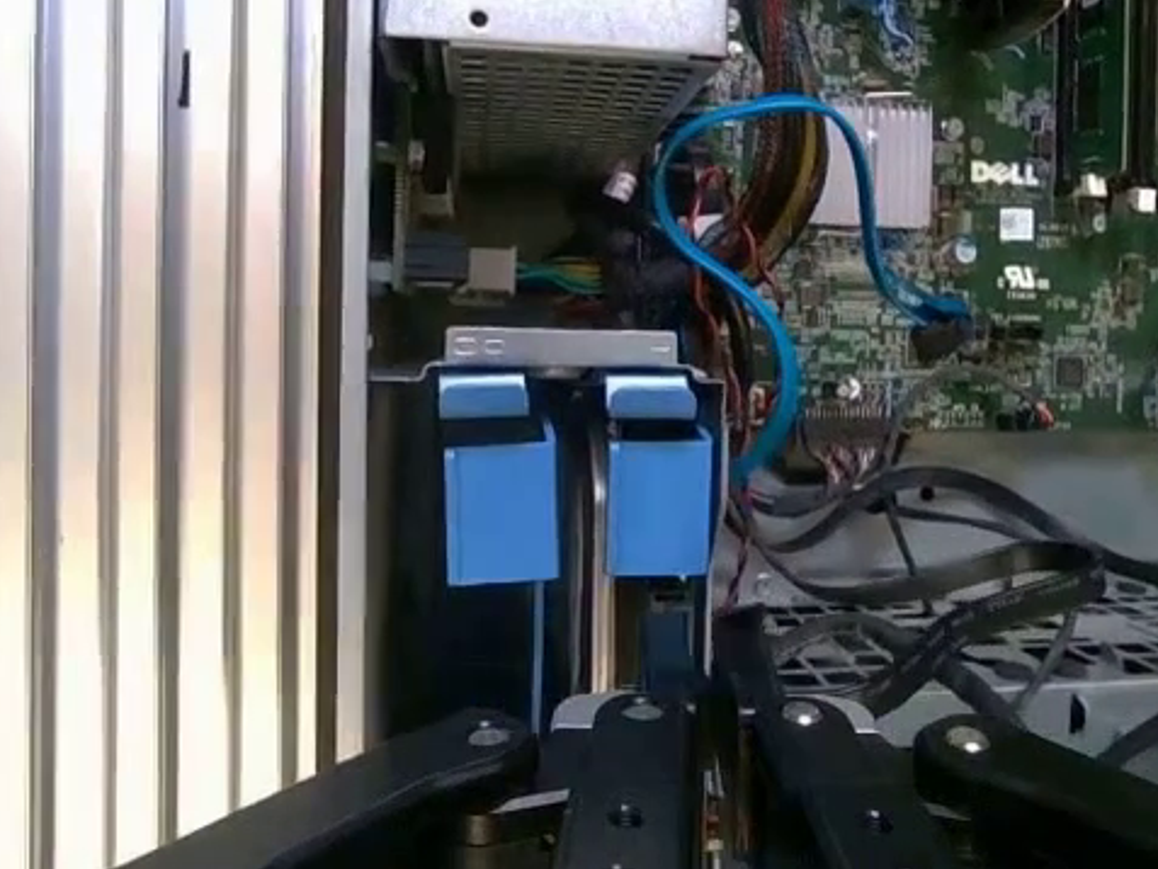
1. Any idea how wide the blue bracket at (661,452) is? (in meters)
~0.020 meters
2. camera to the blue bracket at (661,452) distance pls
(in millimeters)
~183 millimeters
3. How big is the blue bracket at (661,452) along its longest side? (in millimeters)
~39 millimeters
